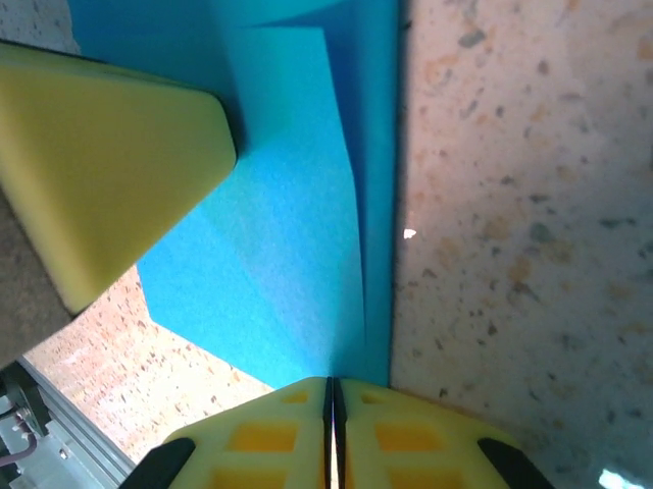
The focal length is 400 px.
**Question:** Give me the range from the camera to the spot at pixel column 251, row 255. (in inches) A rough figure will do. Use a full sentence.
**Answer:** Seen from the camera, the spot at pixel column 251, row 255 lies at a depth of 4 in.

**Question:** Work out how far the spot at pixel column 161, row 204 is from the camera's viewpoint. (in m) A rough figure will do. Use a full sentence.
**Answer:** The depth of the spot at pixel column 161, row 204 is 0.06 m.

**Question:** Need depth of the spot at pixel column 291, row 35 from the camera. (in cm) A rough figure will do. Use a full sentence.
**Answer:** The distance between the lens and the spot at pixel column 291, row 35 is 7 cm.

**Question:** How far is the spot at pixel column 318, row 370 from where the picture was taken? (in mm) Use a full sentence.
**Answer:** The z-distance from the camera to the spot at pixel column 318, row 370 is 95 mm.

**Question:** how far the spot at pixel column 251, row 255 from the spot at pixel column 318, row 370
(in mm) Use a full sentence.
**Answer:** The estimated distance from the spot at pixel column 318, row 370 to the spot at pixel column 251, row 255 is 32 mm.

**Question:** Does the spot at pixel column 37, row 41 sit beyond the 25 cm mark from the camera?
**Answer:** No

